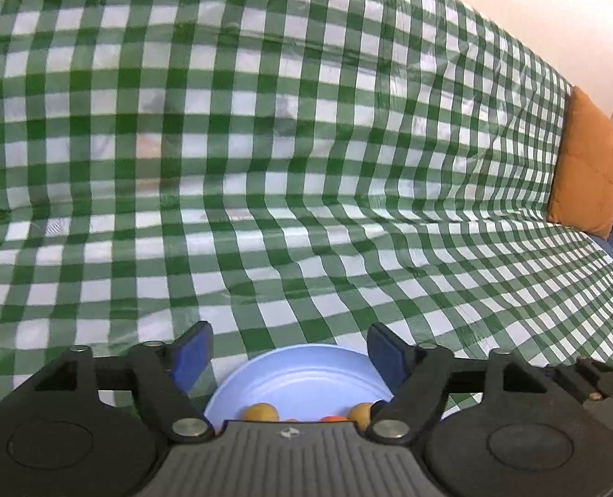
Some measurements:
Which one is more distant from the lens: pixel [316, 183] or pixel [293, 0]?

pixel [316, 183]

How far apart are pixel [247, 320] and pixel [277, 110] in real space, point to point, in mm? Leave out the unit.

274

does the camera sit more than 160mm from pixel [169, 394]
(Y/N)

N.

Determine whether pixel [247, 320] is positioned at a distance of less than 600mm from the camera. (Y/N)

Y.

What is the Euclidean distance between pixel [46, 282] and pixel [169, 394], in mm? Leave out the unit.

307

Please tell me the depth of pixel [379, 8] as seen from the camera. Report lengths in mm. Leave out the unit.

410

